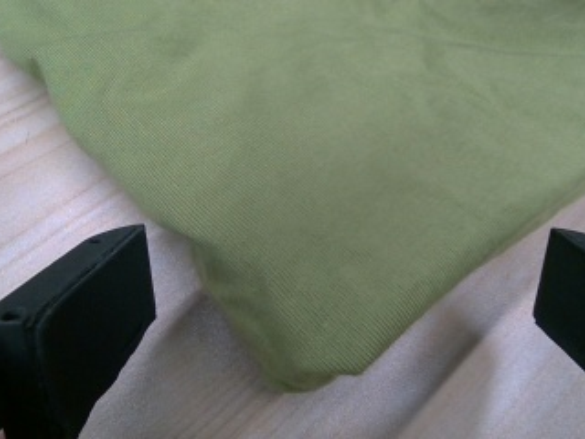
**How far back from the lens is point x=320, y=326? Answer in a sentence.**
Point x=320, y=326 lies at roughly 73 millimetres from the camera.

**distance camera point x=216, y=63
Answer in a sentence.**
In this image, the depth of point x=216, y=63 is roughly 120 millimetres.

**Give me the range from the camera to point x=92, y=149. Answer in a sentence.**
In camera coordinates, point x=92, y=149 has a depth of 103 millimetres.

**What's the length of the vector from point x=320, y=326 to point x=116, y=154? Answer in a sentence.**
Point x=320, y=326 and point x=116, y=154 are 65 millimetres apart.

**What's farther from the viewpoint: point x=163, y=213 or point x=44, y=284? Answer in a sentence.**
For point x=163, y=213 versus point x=44, y=284, the deeper object is point x=163, y=213.

**Where along the depth axis is point x=116, y=154, counting from the camera? Answer in a sentence.**
The camera sees point x=116, y=154 at a depth of 99 millimetres.

**How far back from the lens is point x=269, y=231? Answer in a sentence.**
The distance between the camera and point x=269, y=231 comes out to 81 millimetres.

